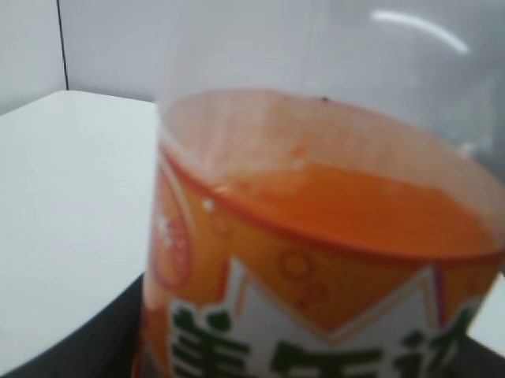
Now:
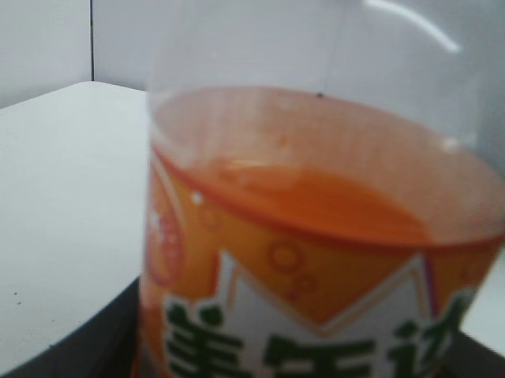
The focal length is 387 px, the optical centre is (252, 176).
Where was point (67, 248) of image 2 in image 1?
[50, 275]
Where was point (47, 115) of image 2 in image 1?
[23, 132]
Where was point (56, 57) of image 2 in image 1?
[28, 70]
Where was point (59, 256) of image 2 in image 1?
[43, 284]
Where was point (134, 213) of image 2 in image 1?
[116, 231]
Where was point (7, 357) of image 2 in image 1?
out of view
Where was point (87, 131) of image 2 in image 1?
[65, 147]
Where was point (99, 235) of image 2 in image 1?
[82, 259]
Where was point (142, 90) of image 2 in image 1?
[119, 97]
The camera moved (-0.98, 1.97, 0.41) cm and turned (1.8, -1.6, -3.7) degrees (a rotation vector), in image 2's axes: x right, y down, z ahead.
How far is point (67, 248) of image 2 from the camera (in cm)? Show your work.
In image 1: (50, 275)
Lens distortion: small
With the camera's turn undone = (50, 275) rotated by (-1.8, 1.6, 3.7) degrees = (56, 274)
Parallax in y = 274 − 248 = 26 px
Pixels from centre = 274 − 176 = 98 px
Depth = (focal length × move down − pixels from centre × move ahead) / parallax = (387 × 1.97 − 98 × 0.41) / 26 = (762.39 − 40.18) / 26 = 722.21 / 26 = 27.8 cm
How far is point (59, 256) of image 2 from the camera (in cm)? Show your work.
In image 1: (43, 284)
Lens distortion: small
With the camera's turn undone = (43, 284) rotated by (-1.8, 1.6, 3.7) degrees = (48, 282)
Parallax in y = 282 − 256 = 26 px
Pixels from centre = 282 − 176 = 106 px
Depth = (focal length × move down − pixels from centre × move ahead) / parallax = (387 × 1.97 − 106 × 0.41) / 26 = (762.39 − 43.46) / 26 = 718.93 / 26 = 27.7 cm
